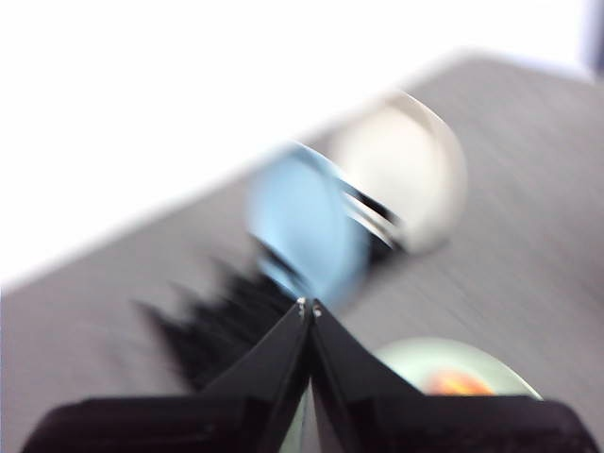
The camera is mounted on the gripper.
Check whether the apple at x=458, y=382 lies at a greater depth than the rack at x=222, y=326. No.
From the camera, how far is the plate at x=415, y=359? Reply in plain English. Somewhere near 483 millimetres.
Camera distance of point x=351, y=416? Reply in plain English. 71 millimetres.
